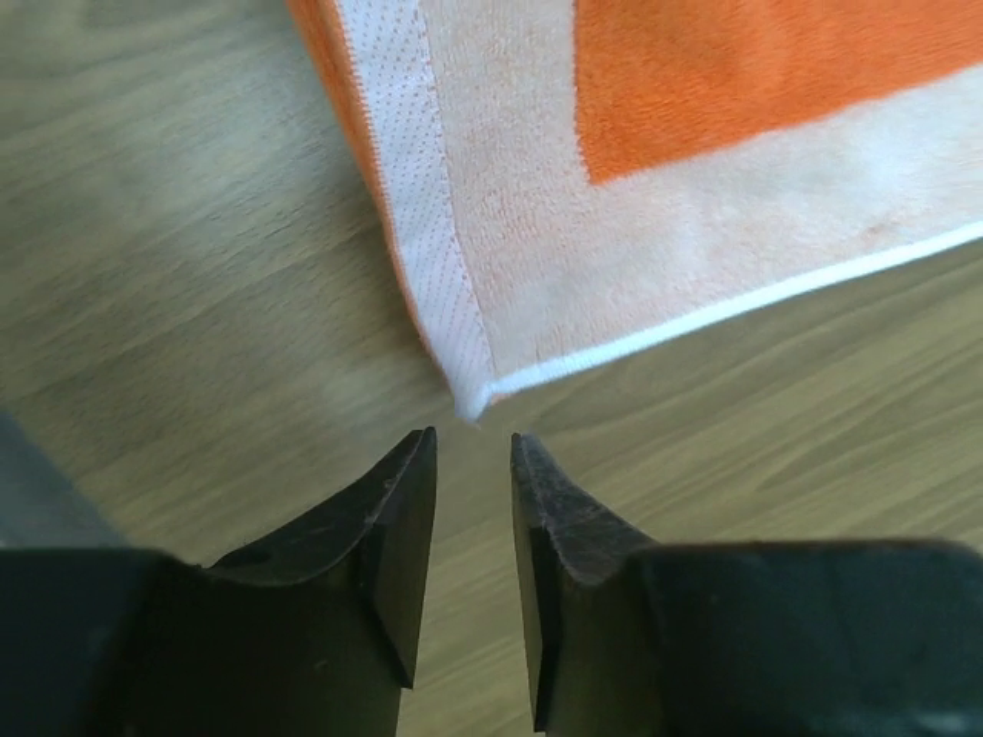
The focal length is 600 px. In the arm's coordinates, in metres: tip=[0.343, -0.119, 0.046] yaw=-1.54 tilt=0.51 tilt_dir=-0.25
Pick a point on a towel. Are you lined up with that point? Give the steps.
Towel: pixel (605, 177)
Spot straight below the gripper: (463, 407)
Gap right in the image: about 0.039 m
Gap up in the image: about 0.060 m
Image right, in the arm's axes = (cos(yaw), sin(yaw)) = (cos(-1.54), sin(-1.54)) = (0.031, -1.000)
Image up, in the arm's axes = (-sin(yaw), cos(yaw)) = (1.000, 0.031)
Move = gap right * image right + gap up * image up = 0.039 * (0.031, -1.000) + 0.060 * (1.000, 0.031) = (0.061, -0.037) m
New position = tip + move = (0.343, -0.119) + (0.061, -0.037) = (0.404, -0.156) m
Length of the move = sqrt(0.061^2 + (-0.037)^2) = 0.071 m
Lined up (within 0.02 m)? 0.071 >= 0.02, so no
